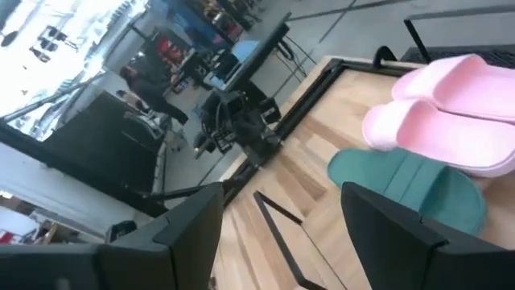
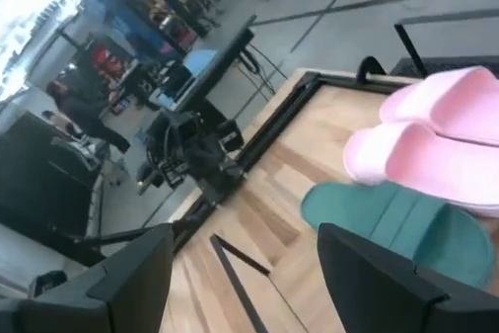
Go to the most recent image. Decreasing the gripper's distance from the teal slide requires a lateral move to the right.
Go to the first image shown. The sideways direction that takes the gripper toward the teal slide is right.
